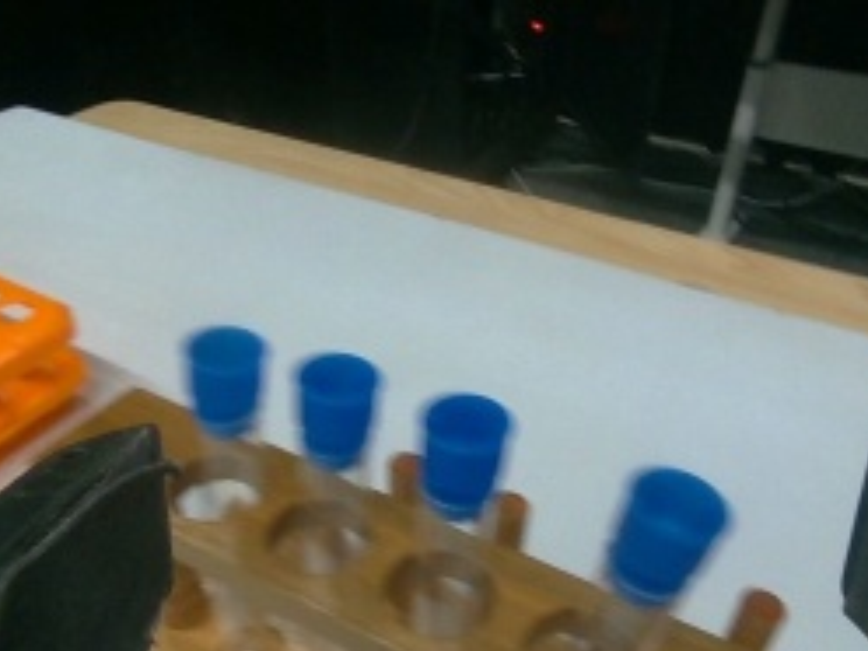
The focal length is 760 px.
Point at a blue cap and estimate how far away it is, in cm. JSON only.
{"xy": [673, 516], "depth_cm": 11.5}
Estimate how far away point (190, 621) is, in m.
0.224
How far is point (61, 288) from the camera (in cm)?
40.2
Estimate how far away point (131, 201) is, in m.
0.481
